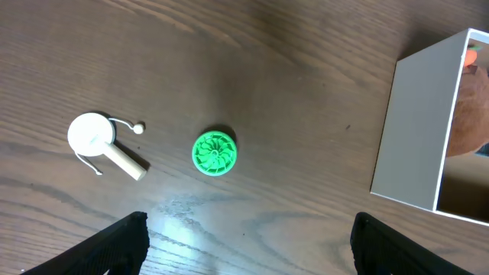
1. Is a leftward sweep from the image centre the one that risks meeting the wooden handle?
Yes
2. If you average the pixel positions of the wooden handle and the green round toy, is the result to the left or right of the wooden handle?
Right
